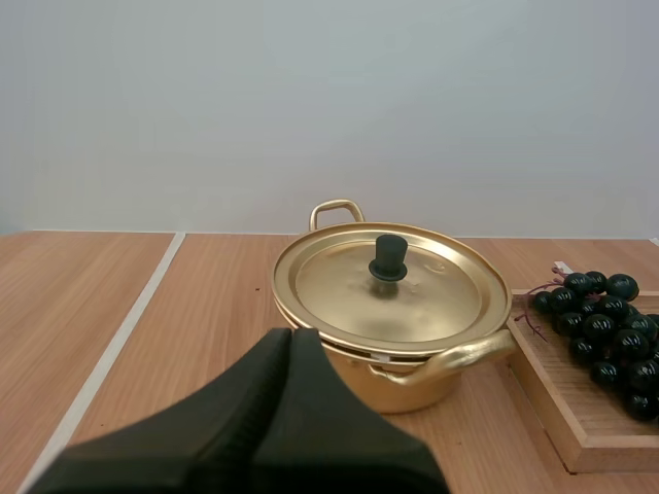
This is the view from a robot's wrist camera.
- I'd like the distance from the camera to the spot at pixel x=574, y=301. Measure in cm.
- approx. 33cm
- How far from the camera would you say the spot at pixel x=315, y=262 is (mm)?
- approx. 319mm
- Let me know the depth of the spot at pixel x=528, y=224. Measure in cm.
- approx. 51cm
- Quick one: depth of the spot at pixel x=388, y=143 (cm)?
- approx. 45cm
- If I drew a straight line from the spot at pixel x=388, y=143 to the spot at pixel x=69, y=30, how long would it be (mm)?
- approx. 334mm
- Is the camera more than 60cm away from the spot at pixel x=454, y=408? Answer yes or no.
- no
